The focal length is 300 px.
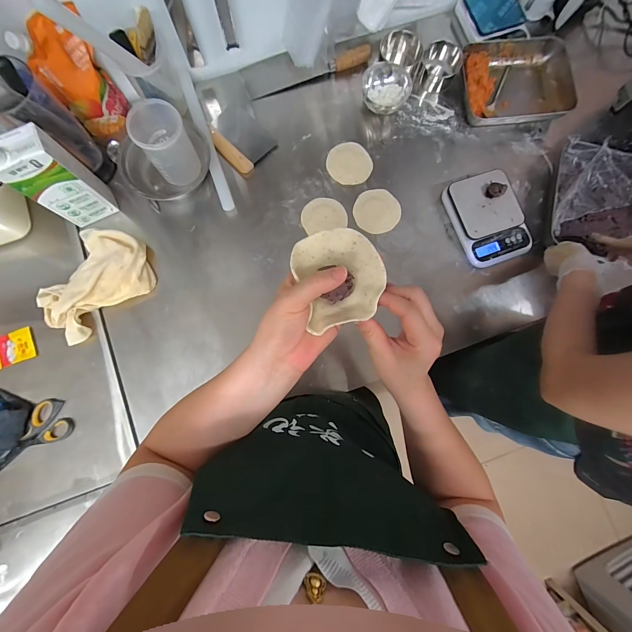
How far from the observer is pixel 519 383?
0.550 m

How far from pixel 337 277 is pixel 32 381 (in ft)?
2.411

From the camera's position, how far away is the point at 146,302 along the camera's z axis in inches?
26.12

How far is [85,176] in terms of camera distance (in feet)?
1.866

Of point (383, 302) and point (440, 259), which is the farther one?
point (440, 259)

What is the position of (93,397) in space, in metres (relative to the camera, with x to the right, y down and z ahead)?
(-0.459, 0.168, 0.620)

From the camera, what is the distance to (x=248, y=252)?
0.673 metres

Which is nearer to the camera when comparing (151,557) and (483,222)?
(151,557)

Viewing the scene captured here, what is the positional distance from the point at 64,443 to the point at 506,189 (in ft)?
3.480

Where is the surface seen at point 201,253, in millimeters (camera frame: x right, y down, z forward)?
(-258, -140, 673)

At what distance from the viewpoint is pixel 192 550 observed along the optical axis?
0.205 m

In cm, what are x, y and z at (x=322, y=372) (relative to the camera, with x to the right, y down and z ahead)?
(1.4, 12.2, 64.5)

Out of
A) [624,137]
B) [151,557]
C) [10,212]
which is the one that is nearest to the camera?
[151,557]

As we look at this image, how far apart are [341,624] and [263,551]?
0.065 meters

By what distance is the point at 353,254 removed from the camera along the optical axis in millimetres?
289

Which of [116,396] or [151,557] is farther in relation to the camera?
[116,396]

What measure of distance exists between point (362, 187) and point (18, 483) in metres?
0.942

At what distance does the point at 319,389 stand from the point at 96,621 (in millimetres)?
487

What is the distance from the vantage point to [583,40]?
0.794 meters

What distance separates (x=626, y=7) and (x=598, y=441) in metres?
1.022

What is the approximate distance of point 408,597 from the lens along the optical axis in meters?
0.208

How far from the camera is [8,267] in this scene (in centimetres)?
64.6

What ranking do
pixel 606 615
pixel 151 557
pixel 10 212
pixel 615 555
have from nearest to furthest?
pixel 151 557 → pixel 10 212 → pixel 606 615 → pixel 615 555
